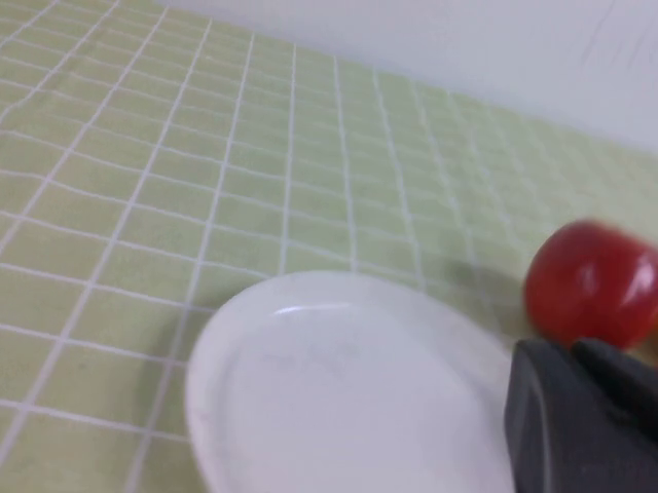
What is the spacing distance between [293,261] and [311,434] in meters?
0.13

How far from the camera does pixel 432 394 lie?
0.32 meters

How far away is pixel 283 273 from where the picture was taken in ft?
1.21

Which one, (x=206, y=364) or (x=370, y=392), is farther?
(x=370, y=392)

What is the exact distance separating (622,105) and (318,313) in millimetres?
640

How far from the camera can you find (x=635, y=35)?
2.470 feet

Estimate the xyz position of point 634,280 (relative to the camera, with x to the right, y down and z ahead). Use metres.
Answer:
(0.175, 0.015, 0.355)

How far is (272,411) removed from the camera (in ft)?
0.92

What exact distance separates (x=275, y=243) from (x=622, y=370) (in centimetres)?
30.5

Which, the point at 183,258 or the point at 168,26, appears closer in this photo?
the point at 183,258

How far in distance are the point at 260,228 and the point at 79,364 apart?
0.16 m

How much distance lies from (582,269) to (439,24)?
17.80 inches

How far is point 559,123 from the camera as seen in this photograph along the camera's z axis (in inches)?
31.74

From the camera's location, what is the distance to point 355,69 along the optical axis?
2.376ft

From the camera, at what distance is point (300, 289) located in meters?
0.35

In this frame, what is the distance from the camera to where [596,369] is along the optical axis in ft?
0.32

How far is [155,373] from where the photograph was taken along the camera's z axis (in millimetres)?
280

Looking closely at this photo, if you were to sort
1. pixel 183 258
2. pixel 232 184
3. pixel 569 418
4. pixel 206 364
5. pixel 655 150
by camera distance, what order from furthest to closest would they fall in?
pixel 655 150 → pixel 232 184 → pixel 183 258 → pixel 206 364 → pixel 569 418

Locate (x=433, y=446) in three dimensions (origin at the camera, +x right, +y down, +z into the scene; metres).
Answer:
(0.051, 0.091, 0.296)

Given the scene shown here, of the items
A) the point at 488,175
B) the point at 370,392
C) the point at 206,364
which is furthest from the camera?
the point at 488,175

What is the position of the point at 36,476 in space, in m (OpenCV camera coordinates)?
(-0.104, 0.080, 0.225)

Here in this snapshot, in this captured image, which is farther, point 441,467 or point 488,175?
point 488,175
